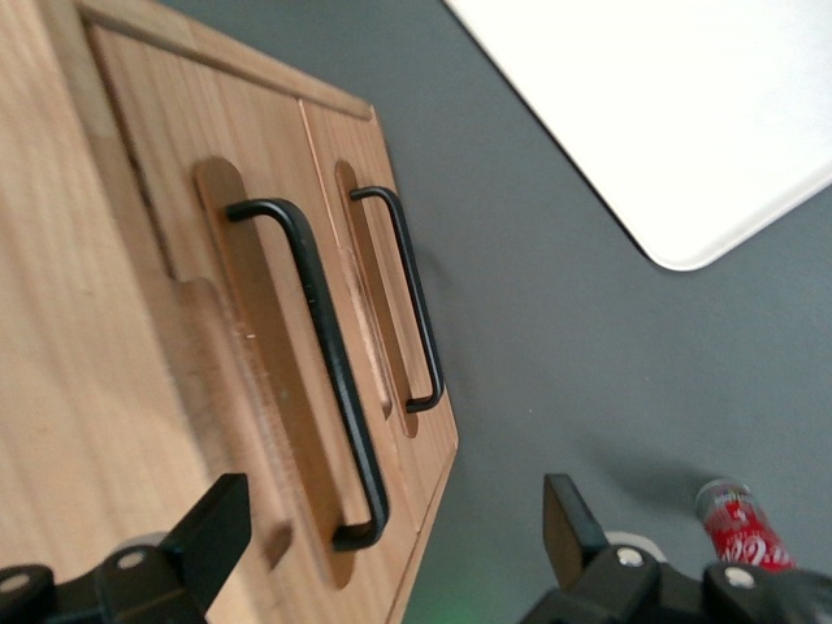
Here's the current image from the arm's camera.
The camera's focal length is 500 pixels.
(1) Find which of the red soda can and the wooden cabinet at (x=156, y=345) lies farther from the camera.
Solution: The red soda can is more distant.
